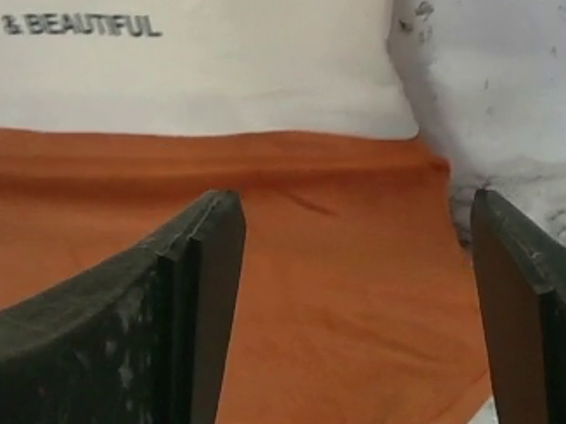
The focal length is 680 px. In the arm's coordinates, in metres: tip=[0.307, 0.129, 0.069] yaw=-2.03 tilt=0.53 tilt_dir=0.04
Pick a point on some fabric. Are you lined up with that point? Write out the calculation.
Fabric: pixel (14, 128)
Spot straight below the gripper: (415, 110)
Gap right in the picture ≈ -0.148 m
Gap up in the picture ≈ -0.021 m
Picture right, in the arm's axes = (cos(yaw), sin(yaw)) = (cos(-2.03), sin(-2.03)) = (-0.443, -0.896)
Picture up, in the arm's axes = (-sin(yaw), cos(yaw)) = (0.896, -0.443)
Move = gap right * picture right + gap up * picture up = -0.148 * (-0.443, -0.896) + (-0.021) * (0.896, -0.443) = (0.047, 0.142) m
Goal = tip + move = (0.307, 0.129) + (0.047, 0.142) = (0.354, 0.271) m
Distance to move = sqrt(0.047^2 + 0.142^2) = 0.150 m
Lined up (within 0.02 m)? 0.150 >= 0.02, so no
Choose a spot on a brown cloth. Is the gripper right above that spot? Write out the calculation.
Brown cloth: pixel (355, 359)
Spot straight below the gripper: (415, 110)
Gap right in the picture ≈ -0.023 m
Gap up in the picture ≈ -0.100 m
Picture right, in the arm's axes = (cos(yaw), sin(yaw)) = (cos(-2.03), sin(-2.03)) = (-0.443, -0.896)
Picture up, in the arm's axes = (-sin(yaw), cos(yaw)) = (0.896, -0.443)
Move = gap right * picture right + gap up * picture up = -0.023 * (-0.443, -0.896) + (-0.100) * (0.896, -0.443) = (-0.079, 0.065) m
Goal = tip + move = (0.307, 0.129) + (-0.079, 0.065) = (0.228, 0.194) m
Distance to move = sqrt((-0.079)^2 + 0.065^2) = 0.102 m
Lined up (within 0.02 m)? 0.102 >= 0.02, so no
